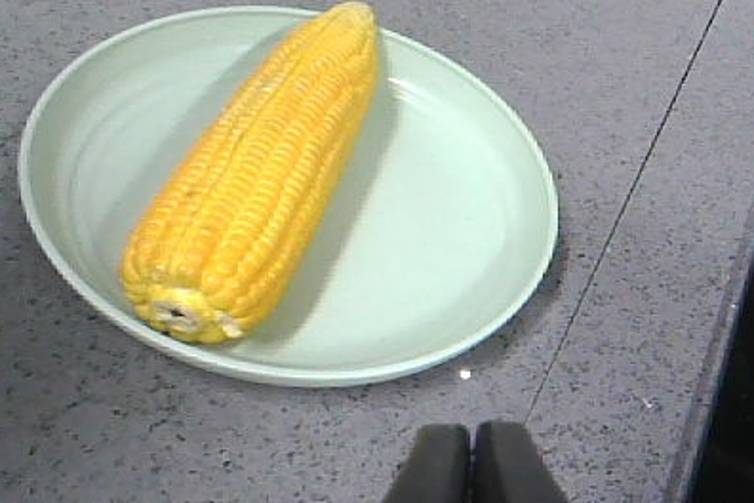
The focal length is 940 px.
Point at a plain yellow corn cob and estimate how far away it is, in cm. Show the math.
Pixel: (216, 248)
Edges: (206, 130), (324, 208)
Size in pixels = √((324 − 206)² + (208 − 130)²) = 141 px
Physical size ≈ 4.8 cm
Depth = focal length × physical size ÷ size in pixels = 940 × 4.8 ÷ 141 = 32.0 cm
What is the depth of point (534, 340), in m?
0.345
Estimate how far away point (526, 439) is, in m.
0.109
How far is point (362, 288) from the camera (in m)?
0.336
